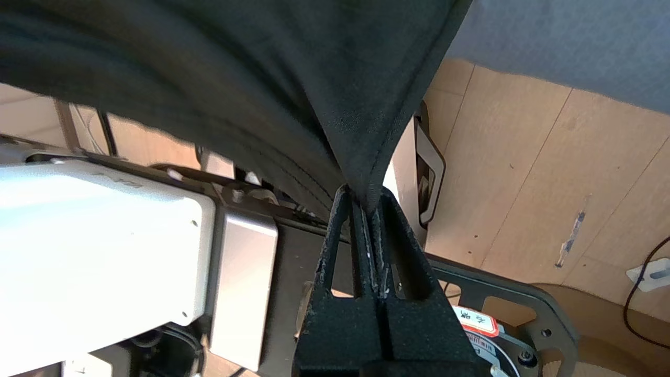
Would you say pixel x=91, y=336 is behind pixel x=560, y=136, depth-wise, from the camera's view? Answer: no
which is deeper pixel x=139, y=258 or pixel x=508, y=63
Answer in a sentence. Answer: Given pixel x=139, y=258 and pixel x=508, y=63, the farther one from the lens is pixel x=139, y=258.
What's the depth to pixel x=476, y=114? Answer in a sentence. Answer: The distance between the lens and pixel x=476, y=114 is 78.3 cm.
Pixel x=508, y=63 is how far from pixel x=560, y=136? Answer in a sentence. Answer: Pixel x=508, y=63 lies at a distance from pixel x=560, y=136 of about 59.6 cm.
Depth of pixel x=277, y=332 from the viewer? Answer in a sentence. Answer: From the viewpoint of this photo, pixel x=277, y=332 is 31.7 cm away.
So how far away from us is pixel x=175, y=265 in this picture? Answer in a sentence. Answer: The camera is separated from pixel x=175, y=265 by 32.0 cm.
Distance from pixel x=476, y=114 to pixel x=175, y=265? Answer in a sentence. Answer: In the real scene, pixel x=175, y=265 and pixel x=476, y=114 are separated by 71.0 cm, point to point.
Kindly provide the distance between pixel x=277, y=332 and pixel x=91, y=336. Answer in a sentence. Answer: Taking depth into account, pixel x=277, y=332 and pixel x=91, y=336 are 14.8 cm apart.
